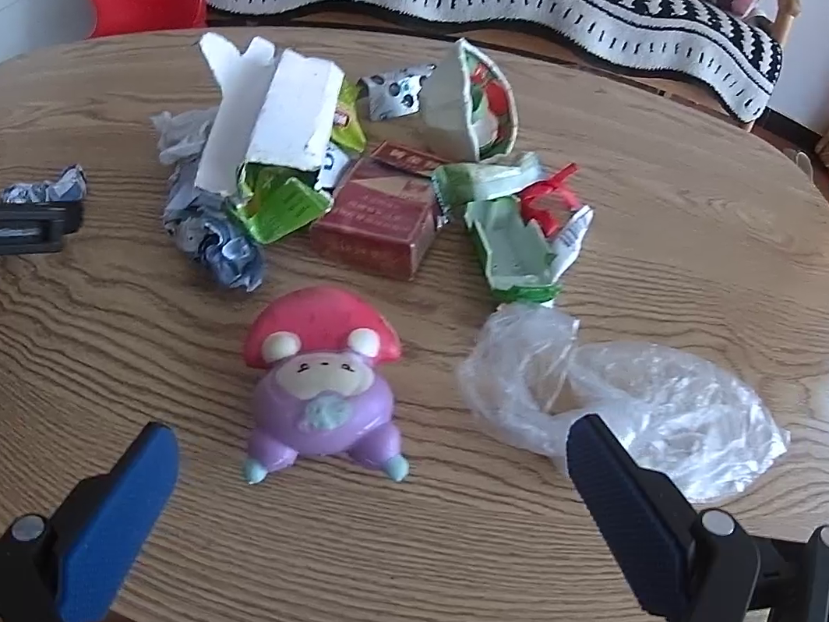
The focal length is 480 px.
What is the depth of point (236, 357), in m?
0.218
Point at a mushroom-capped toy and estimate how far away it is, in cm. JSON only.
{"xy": [322, 396], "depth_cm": 16.7}
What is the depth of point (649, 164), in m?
0.344
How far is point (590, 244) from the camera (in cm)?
27.7
